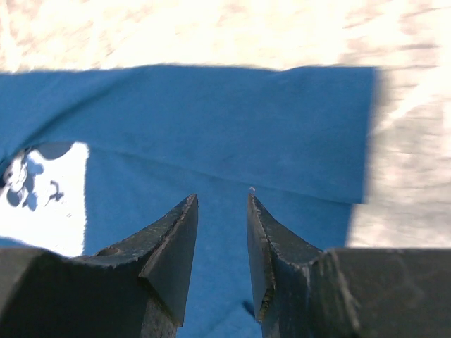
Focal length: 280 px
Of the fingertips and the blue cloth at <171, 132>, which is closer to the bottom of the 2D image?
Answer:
the fingertips
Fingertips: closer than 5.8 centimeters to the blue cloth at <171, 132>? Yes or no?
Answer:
no
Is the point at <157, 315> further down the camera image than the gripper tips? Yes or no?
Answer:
yes
